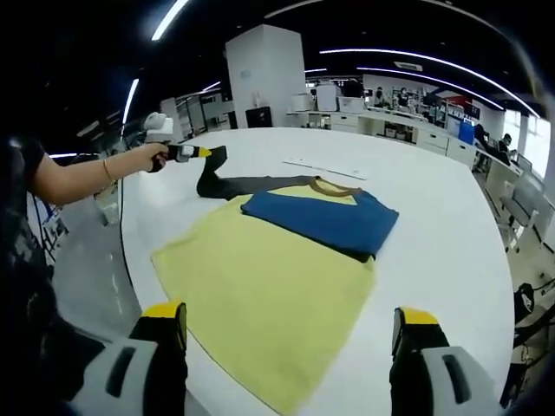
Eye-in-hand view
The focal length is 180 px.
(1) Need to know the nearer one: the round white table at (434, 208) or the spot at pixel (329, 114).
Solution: the round white table at (434, 208)
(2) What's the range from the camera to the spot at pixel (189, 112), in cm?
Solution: 433.0 cm
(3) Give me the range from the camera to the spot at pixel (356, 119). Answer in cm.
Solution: 189.9 cm
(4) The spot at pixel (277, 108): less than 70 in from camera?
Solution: nope
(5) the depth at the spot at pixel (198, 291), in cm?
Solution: 24.3 cm
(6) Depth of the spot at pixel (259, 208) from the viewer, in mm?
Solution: 381 mm
